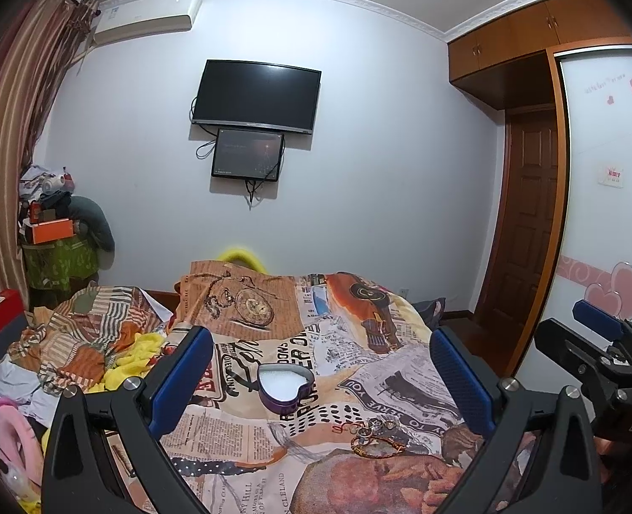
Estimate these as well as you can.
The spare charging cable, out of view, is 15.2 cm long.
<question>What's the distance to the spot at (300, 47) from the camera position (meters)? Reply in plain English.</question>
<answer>Around 1.31 metres.</answer>
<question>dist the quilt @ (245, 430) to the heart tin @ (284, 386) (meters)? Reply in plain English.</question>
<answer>My estimate is 0.11 metres.</answer>
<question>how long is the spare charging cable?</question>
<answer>The spare charging cable is 15.2 cm long.</answer>
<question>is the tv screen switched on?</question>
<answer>No, the screen is dark.</answer>
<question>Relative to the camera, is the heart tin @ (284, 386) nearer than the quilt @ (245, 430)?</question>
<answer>no</answer>
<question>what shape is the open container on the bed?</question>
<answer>It's heart-shaped.</answer>
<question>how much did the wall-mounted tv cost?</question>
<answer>can't tell from the photo</answer>
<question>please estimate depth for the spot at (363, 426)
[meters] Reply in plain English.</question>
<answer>That's 0.31 metres.</answer>
